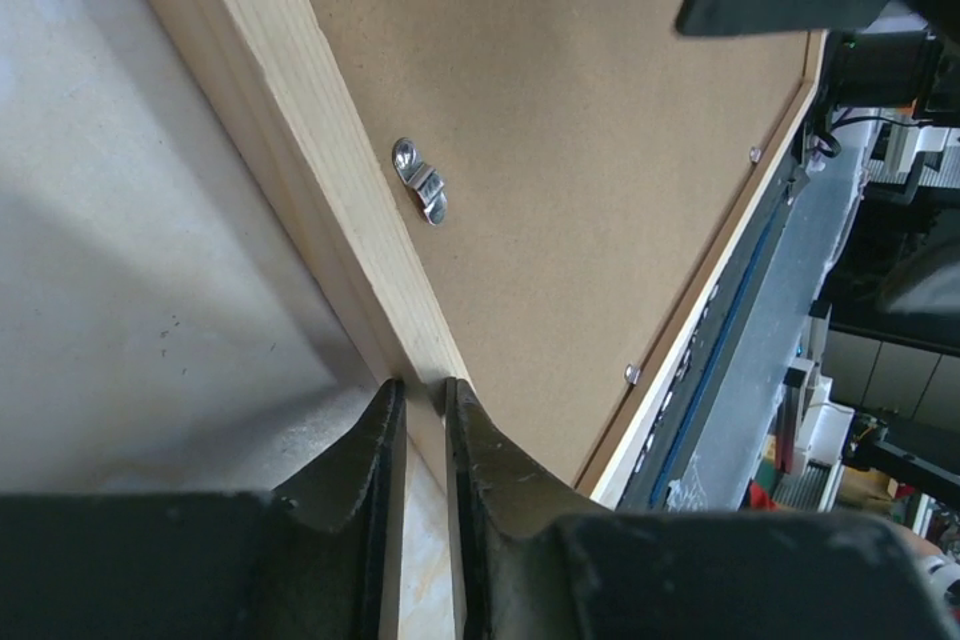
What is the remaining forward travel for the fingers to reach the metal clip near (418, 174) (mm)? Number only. 41
